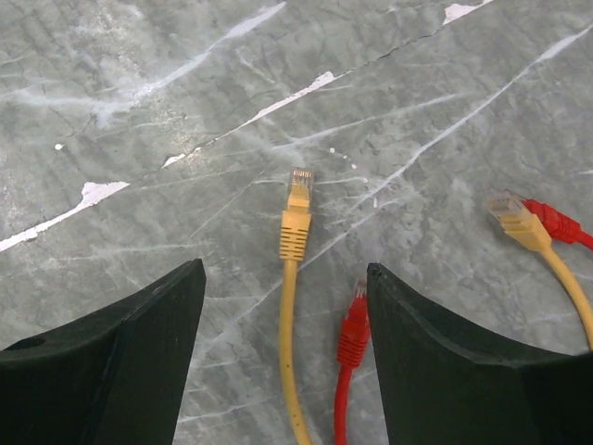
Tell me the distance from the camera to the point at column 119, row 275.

189 mm.

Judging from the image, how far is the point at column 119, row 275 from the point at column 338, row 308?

106 mm.

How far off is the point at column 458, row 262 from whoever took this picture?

206 mm.

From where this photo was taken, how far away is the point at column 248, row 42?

189 mm.

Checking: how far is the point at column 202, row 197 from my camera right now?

191 mm.

